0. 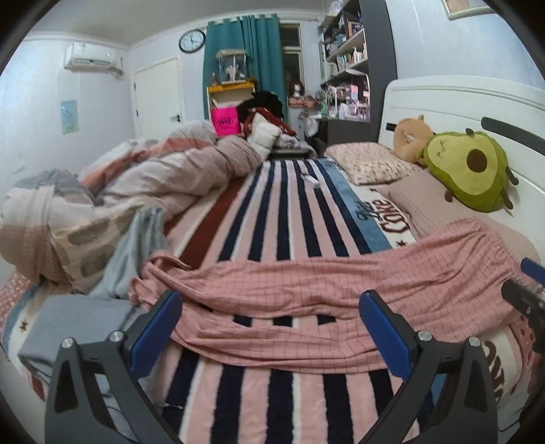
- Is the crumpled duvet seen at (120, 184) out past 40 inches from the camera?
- No
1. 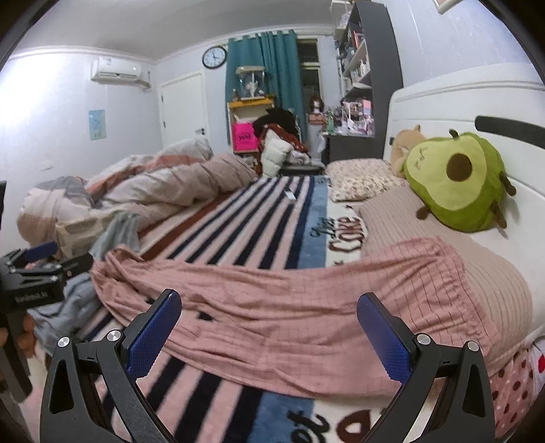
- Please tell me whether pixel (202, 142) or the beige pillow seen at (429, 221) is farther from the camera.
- Pixel (202, 142)
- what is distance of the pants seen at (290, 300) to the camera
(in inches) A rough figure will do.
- 13 inches
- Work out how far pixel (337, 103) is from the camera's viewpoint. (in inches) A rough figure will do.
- 95 inches
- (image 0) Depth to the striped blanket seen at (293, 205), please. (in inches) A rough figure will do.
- 28 inches
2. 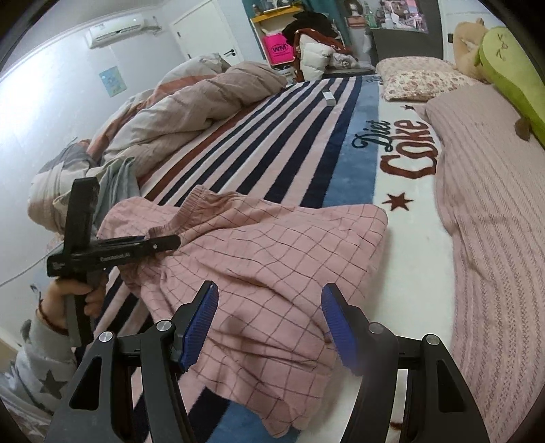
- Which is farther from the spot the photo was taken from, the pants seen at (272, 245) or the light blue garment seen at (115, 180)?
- The light blue garment
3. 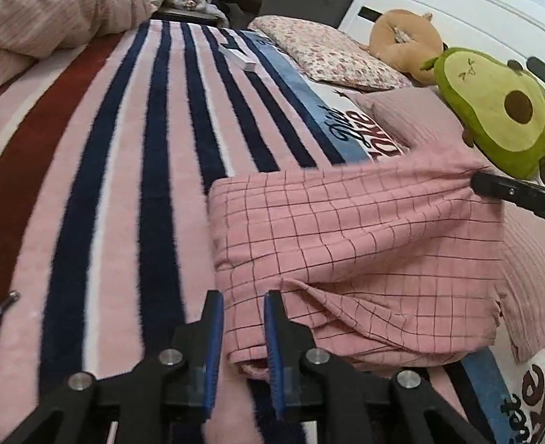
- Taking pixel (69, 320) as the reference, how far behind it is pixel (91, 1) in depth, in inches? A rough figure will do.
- 9 inches
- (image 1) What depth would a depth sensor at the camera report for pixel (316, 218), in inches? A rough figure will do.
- 28 inches
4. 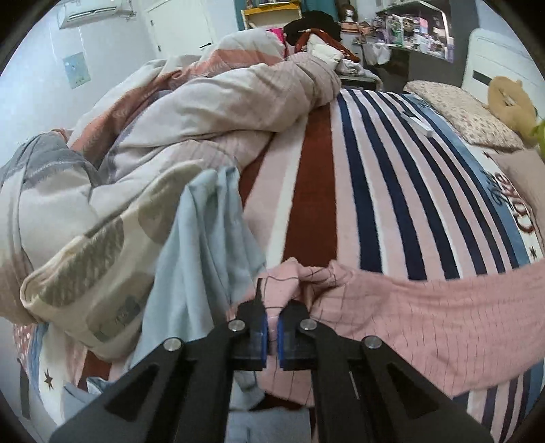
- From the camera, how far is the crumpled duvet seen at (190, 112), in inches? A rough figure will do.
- 12 inches
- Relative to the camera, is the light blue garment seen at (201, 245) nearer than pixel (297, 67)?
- Yes
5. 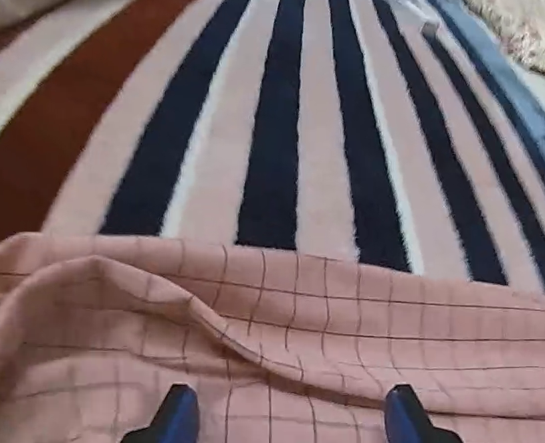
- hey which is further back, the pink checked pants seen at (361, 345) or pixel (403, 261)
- Pixel (403, 261)
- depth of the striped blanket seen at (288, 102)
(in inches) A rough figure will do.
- 12 inches
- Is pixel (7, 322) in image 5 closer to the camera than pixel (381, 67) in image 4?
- Yes
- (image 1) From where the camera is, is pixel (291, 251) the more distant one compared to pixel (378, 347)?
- Yes
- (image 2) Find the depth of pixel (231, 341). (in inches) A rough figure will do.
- 5 inches
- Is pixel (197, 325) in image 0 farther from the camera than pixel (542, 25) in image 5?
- No
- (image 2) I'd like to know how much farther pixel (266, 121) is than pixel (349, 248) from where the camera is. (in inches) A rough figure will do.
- 16 inches
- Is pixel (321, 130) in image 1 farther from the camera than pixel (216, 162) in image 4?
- Yes
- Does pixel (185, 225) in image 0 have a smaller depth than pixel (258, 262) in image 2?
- No
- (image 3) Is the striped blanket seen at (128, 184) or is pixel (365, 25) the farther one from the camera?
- Pixel (365, 25)
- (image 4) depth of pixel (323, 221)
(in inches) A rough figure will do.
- 12 inches
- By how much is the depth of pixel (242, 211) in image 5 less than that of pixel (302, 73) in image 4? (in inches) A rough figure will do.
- 7 inches
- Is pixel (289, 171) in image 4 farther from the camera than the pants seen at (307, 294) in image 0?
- Yes
